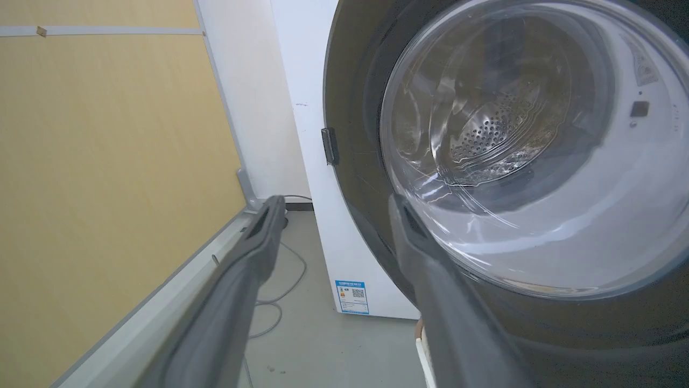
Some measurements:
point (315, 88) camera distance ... 418 millimeters.
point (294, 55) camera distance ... 403 millimeters.
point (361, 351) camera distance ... 604 millimeters.
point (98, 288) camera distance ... 632 millimeters.
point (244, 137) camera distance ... 1114 millimeters.
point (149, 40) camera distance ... 733 millimeters.
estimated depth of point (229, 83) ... 1015 millimeters.
